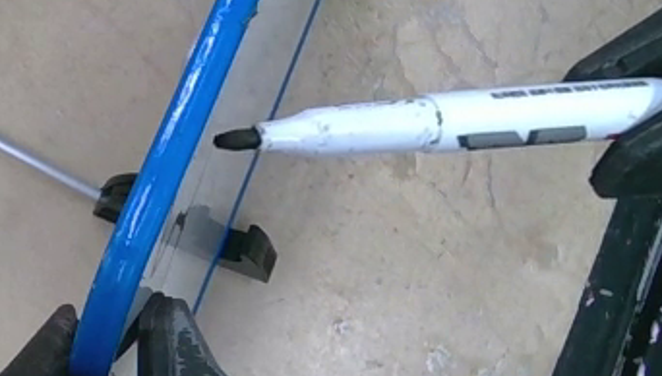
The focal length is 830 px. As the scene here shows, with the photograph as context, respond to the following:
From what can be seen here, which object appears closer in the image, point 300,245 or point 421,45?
point 300,245

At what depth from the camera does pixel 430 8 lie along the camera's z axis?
40.9cm

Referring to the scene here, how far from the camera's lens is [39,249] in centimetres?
30.9

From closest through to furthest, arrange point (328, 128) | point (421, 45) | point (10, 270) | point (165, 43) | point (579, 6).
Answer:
1. point (328, 128)
2. point (10, 270)
3. point (165, 43)
4. point (421, 45)
5. point (579, 6)

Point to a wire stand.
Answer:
[2, 0]

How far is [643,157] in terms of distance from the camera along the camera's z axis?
15.3 cm

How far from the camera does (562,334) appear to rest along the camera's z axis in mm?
398

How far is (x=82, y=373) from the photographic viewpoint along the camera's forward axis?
0.110 m

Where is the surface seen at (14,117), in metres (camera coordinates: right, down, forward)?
(-0.127, -0.028, 0.316)

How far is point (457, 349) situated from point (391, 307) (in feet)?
0.114

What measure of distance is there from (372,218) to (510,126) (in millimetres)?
230

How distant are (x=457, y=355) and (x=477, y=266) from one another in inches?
1.61

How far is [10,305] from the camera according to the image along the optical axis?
300mm

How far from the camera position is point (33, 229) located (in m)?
0.310

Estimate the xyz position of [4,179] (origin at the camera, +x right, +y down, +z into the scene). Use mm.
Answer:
(-128, -3, 309)

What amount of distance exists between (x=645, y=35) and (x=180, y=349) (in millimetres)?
101

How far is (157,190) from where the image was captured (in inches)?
4.23

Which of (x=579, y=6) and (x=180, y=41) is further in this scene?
(x=579, y=6)
